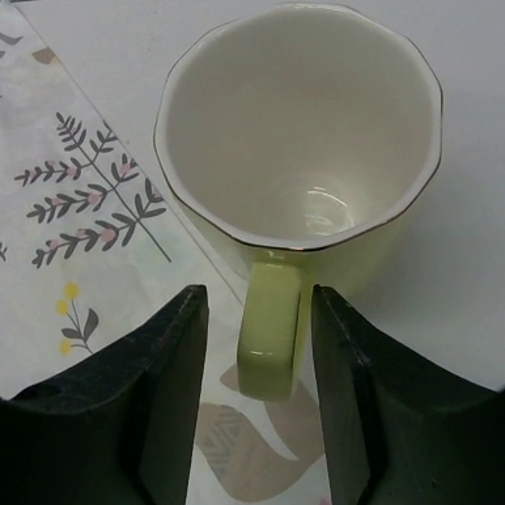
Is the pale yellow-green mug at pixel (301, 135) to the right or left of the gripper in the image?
right

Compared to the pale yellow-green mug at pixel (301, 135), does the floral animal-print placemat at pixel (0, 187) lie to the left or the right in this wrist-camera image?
left

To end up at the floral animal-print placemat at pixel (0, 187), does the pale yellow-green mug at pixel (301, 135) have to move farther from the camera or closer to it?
farther

